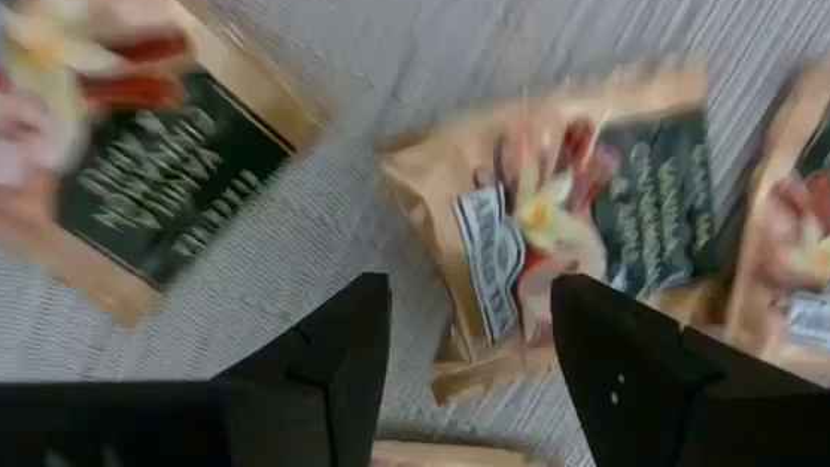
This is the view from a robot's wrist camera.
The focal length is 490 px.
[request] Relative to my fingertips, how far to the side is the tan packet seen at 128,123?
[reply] left: 6.8cm
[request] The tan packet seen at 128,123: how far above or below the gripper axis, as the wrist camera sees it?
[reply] up: 3.7cm
